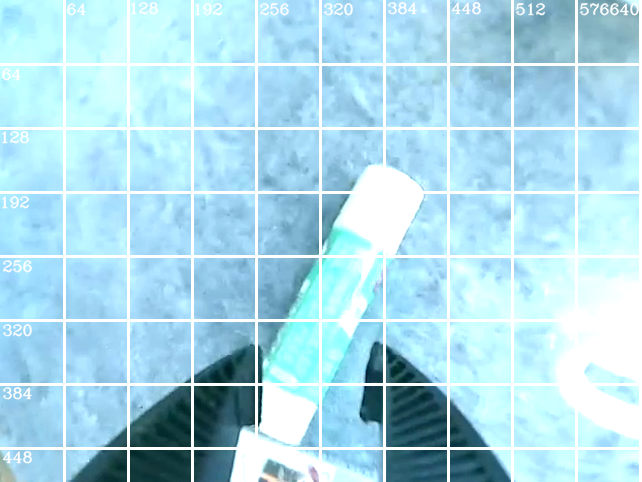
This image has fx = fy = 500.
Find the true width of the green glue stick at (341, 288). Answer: ~0.7 inches
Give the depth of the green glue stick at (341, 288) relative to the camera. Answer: ~5.4 inches
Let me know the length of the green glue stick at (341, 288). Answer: ~3.2 inches
